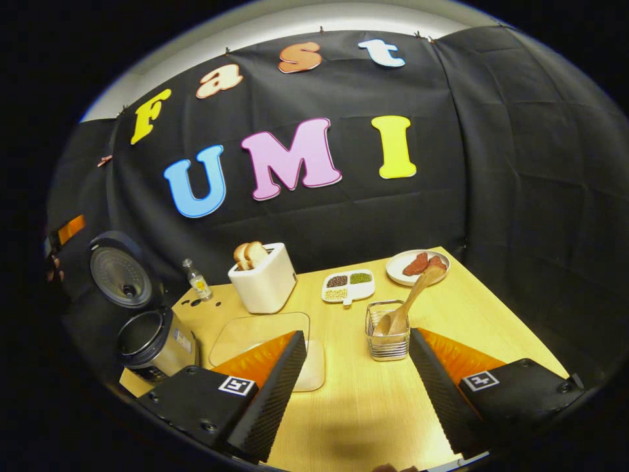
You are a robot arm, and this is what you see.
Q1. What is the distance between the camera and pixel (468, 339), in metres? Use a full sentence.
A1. Judging by eye, pixel (468, 339) is 0.288 metres from the camera.

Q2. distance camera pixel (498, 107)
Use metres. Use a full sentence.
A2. Pixel (498, 107) is at a depth of 0.460 metres.

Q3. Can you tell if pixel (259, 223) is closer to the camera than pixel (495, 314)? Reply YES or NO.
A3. NO

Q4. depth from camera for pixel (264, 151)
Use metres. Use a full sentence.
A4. Pixel (264, 151) lies at roughly 0.789 metres from the camera.

